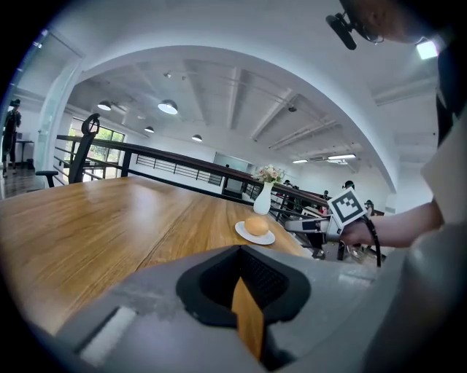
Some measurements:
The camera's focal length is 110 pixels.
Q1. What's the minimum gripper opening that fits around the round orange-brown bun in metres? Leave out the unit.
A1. 0.082

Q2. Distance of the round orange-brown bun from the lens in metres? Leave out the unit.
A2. 0.358

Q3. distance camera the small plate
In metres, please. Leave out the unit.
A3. 0.364

